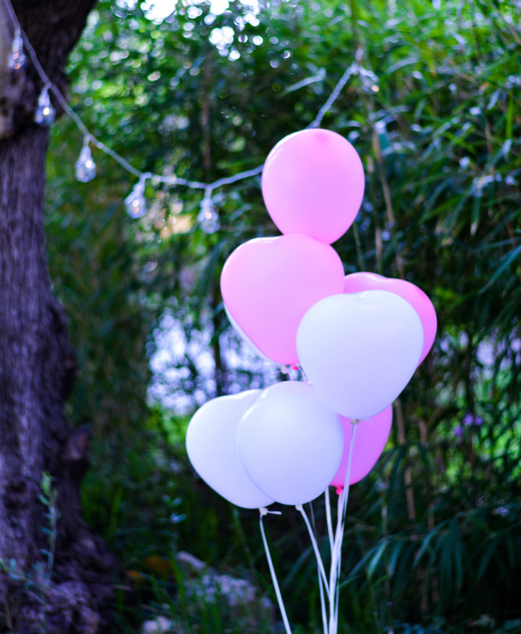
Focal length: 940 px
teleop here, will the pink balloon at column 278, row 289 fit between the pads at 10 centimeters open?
no

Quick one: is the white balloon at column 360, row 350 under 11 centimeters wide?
no

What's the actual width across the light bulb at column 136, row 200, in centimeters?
Approximately 6 centimeters.

